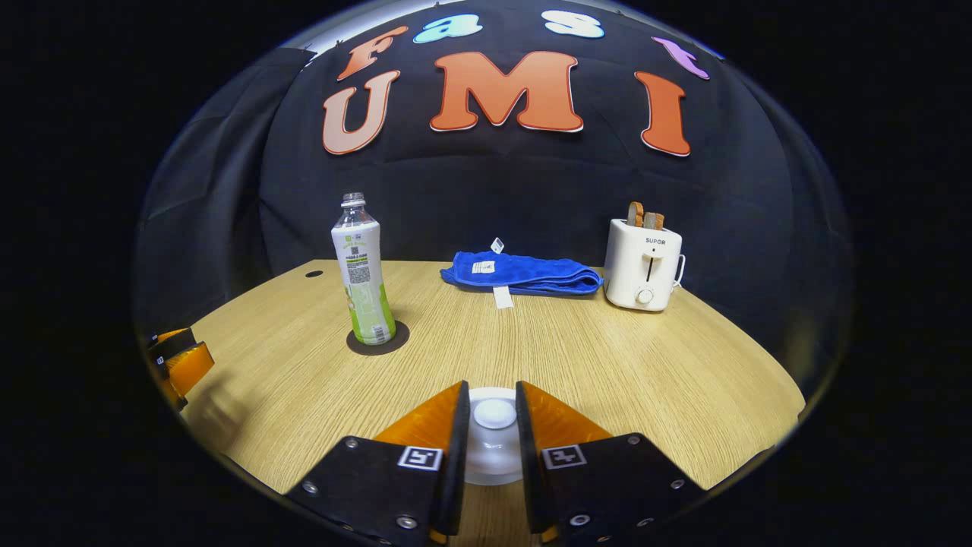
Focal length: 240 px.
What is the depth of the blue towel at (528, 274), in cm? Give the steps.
Actual span ≈ 32.7 cm
Edge pixels: (451, 266), (602, 283)
Apparent span = √((602 - 451)² + (283 - 266)²) = 152 px
Depth = focal length × actual span / apparent span = 240 × 32.7 / 152 = 51.6 cm
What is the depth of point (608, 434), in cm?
7.4
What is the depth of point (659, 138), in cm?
42.5
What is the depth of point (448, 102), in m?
0.47
